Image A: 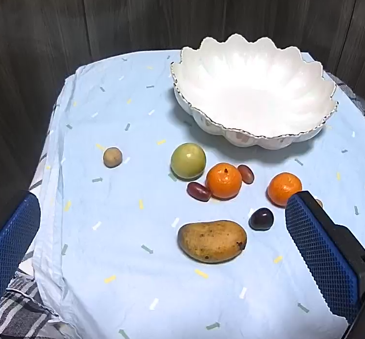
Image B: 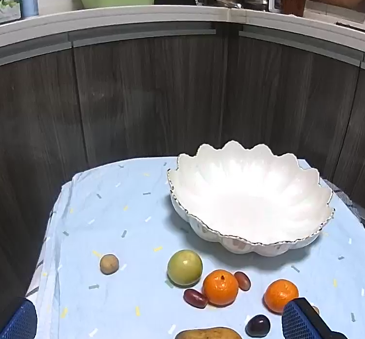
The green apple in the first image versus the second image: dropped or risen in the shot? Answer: risen
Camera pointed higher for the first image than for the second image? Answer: no
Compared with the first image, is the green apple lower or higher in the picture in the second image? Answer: lower
